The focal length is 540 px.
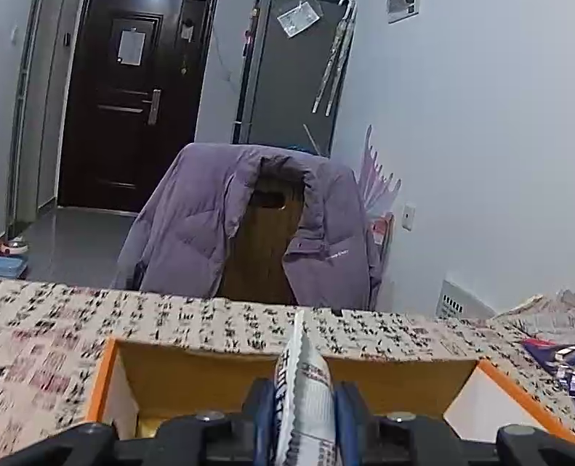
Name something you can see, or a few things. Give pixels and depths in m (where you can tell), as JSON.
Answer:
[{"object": "bench", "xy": [21, 357], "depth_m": 0.479}, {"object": "white snack packet", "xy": [308, 415]}, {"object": "open cardboard box", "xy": [166, 379], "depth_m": 0.420}]

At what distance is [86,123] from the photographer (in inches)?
176.76

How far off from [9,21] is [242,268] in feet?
7.788

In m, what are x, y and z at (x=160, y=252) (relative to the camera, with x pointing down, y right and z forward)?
(0.043, -0.295, 1.238)

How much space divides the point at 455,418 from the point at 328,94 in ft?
9.459

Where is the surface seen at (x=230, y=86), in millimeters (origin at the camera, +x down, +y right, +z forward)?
(-1304, -514, 4713)

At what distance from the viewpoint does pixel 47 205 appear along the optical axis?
174.13 inches

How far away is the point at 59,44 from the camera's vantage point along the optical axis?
155.27 inches

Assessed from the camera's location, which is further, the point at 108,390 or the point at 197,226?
the point at 197,226

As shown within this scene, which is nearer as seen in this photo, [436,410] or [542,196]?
[436,410]

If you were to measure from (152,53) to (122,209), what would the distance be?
140.7 centimetres

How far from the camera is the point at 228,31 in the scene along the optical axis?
15.053 feet

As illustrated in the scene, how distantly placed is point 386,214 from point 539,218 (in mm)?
1030

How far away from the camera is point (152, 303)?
27.16 inches

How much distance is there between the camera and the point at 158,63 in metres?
4.541

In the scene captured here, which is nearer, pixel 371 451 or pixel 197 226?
pixel 371 451

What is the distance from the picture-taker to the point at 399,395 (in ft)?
1.524

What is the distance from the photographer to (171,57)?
4558 millimetres
